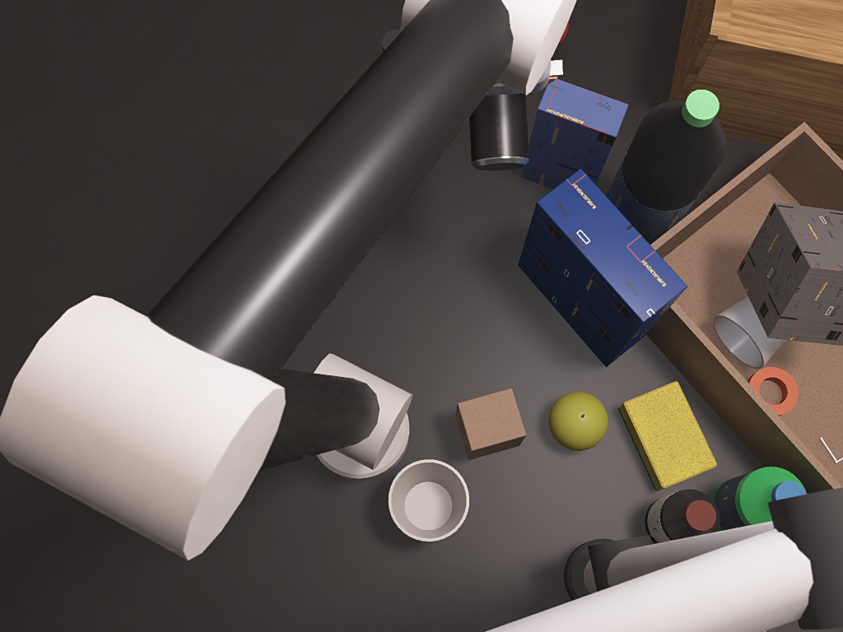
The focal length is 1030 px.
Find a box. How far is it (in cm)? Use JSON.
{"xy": [597, 268], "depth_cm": 100.3}
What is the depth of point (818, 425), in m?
1.168
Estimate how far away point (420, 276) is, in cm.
121.7
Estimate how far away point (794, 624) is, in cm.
111.5
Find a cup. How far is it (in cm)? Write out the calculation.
Position in the image: (428, 500)
Edge pixels: (388, 500), (468, 500)
Size in pixels = 468 - 388 = 80 px
Physical size: about 8.4 cm
Depth = focal length * physical size / size in pixels = 1030 * 8.4 / 80 = 108.2 cm
